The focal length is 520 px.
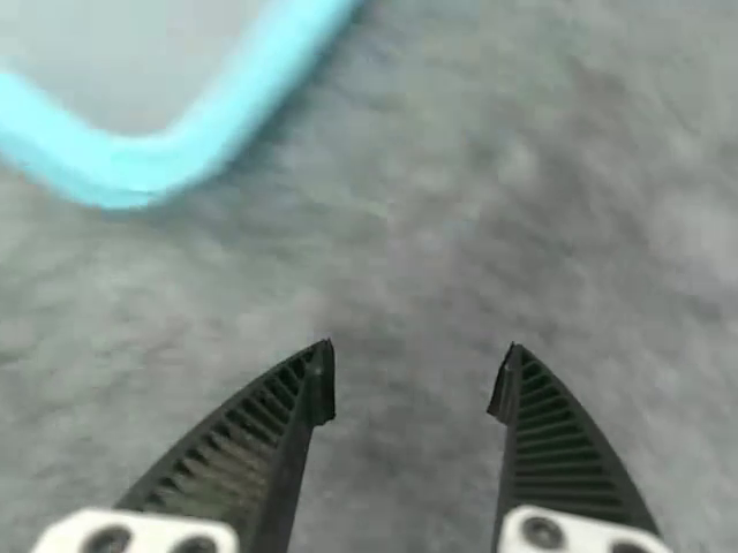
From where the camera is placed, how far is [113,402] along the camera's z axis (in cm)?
12.9

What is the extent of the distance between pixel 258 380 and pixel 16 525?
73mm

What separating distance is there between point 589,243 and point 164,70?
0.127m

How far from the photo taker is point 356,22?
14.8 cm

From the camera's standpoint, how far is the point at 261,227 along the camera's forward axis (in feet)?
0.453

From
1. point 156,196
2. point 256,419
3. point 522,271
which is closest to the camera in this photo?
point 256,419

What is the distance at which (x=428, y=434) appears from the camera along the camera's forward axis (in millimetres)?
139

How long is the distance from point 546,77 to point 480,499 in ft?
0.399

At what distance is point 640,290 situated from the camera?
153mm

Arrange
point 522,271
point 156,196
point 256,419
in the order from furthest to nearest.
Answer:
point 522,271 > point 156,196 > point 256,419

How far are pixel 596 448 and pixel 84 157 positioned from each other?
0.122 meters

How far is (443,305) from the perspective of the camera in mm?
143

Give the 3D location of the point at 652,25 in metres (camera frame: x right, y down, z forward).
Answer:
(0.084, -0.078, 0.161)

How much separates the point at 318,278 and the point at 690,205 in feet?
0.375

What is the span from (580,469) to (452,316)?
0.060 metres

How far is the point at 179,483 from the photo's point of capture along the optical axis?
0.272 feet

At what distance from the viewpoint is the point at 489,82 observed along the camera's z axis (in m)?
0.151

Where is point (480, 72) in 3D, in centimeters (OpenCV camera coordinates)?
(2.9, -6.0, 15.2)

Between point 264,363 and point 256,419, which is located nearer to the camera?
point 256,419

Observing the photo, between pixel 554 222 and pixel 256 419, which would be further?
pixel 554 222

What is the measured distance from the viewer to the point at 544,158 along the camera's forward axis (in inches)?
5.98

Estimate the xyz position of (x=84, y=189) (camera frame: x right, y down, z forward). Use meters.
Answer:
(-0.067, -0.020, 0.118)

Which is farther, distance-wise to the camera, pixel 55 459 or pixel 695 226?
pixel 695 226
